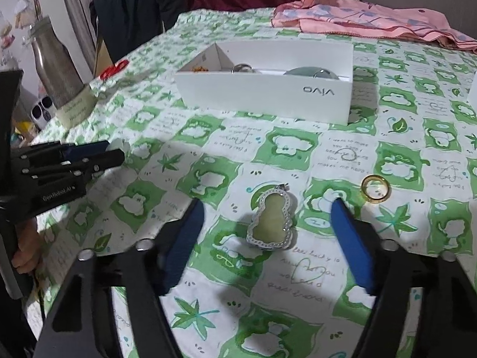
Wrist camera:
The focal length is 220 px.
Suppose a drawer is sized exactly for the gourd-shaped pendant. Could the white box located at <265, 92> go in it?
no
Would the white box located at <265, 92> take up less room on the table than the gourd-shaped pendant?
no
